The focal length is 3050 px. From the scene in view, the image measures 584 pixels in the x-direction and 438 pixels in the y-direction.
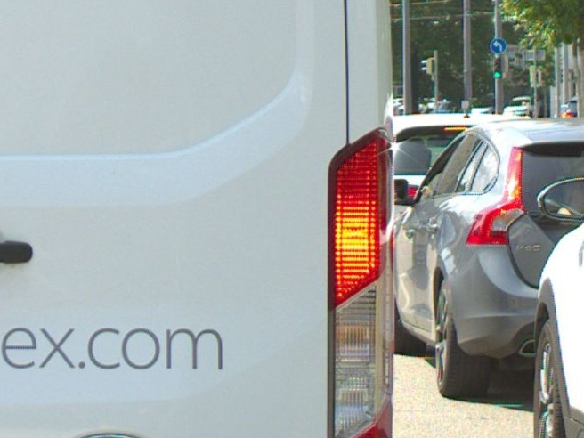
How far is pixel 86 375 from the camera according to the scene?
511cm

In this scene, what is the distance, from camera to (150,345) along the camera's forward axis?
5.18 metres

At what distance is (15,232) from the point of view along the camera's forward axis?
5157 millimetres

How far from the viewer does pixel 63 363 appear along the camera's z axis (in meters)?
5.15
